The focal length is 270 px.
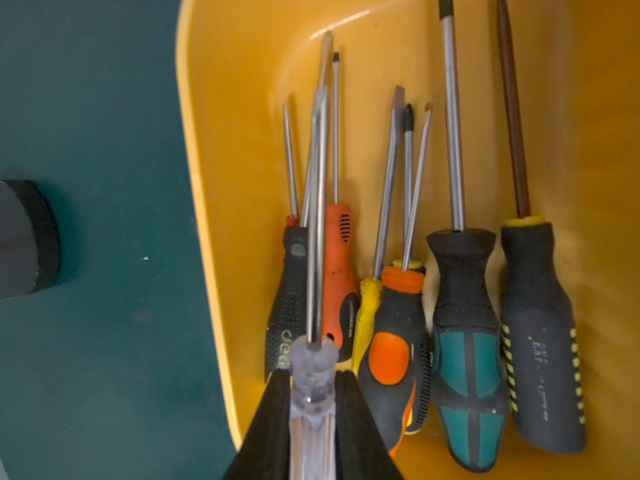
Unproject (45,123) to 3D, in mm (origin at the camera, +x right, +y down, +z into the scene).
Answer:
(-287, -113, 257)

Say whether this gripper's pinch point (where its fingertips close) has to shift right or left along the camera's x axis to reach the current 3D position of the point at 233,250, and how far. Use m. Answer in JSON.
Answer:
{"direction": "left", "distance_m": 0.041}

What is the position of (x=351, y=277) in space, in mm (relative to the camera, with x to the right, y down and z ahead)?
(17, 20, 155)

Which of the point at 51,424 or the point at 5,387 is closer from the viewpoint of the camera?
the point at 51,424

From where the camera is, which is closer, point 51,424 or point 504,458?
point 504,458

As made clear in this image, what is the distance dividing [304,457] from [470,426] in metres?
0.092

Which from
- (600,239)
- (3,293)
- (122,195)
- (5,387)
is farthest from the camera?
(5,387)

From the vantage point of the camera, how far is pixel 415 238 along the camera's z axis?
15.4 cm

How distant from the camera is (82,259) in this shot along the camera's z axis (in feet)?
0.873

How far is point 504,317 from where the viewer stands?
0.131 meters

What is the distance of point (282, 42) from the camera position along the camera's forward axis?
0.148m

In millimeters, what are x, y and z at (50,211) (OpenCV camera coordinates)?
(-296, -30, 272)

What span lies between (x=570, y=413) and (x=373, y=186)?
0.127m

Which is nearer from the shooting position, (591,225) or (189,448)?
(591,225)

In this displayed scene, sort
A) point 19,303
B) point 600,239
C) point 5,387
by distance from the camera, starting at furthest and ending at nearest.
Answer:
point 5,387 > point 19,303 > point 600,239

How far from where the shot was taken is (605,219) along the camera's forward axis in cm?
11.8

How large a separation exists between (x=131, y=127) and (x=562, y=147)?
0.959 ft

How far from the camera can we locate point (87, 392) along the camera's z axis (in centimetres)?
29.6

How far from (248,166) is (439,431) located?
6.84 inches

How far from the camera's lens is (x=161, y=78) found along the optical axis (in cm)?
20.2

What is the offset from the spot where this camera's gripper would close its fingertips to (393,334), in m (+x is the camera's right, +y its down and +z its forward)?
(0.037, -0.008, 0.039)

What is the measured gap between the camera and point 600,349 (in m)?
0.125

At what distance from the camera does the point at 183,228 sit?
0.708ft

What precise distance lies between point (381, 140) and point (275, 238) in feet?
0.261

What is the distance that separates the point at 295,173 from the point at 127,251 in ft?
0.623

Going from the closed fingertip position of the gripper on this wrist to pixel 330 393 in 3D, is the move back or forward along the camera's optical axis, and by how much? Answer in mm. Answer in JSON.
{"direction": "back", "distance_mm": 19}

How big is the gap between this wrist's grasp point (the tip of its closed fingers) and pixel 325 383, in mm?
23
